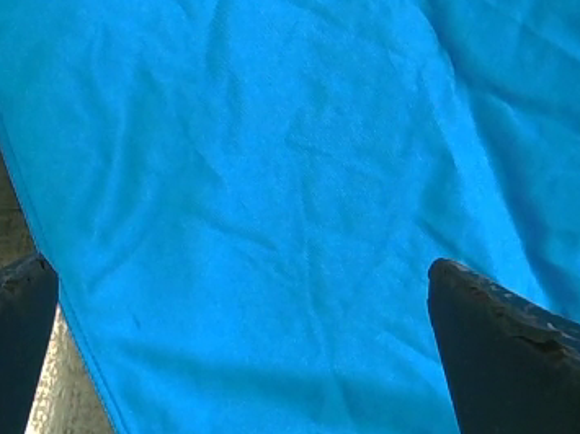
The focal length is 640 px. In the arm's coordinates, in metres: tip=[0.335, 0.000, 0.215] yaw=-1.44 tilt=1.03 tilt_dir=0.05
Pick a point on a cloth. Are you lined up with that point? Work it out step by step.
Cloth: at (304, 48)
Going straight down, the gripper lands at: (193, 284)
Gap right in the picture ~ 0.060 m
Gap up in the picture ~ 0.137 m
Picture right, in the arm's axes = (cos(yaw), sin(yaw)) = (cos(-1.44), sin(-1.44)) = (0.130, -0.991)
Picture up, in the arm's axes = (-sin(yaw), cos(yaw)) = (0.991, 0.130)
Move = gap right * picture right + gap up * picture up = 0.060 * (0.130, -0.991) + 0.137 * (0.991, 0.130) = (0.144, -0.042) m
Goal = tip + move = (0.335, 0.000) + (0.144, -0.042) = (0.479, -0.042) m
Length of the move = sqrt(0.144**2 + (-0.042)**2) = 0.150 m
Lined up (within 0.02 m)? 0.150 >= 0.02, so no
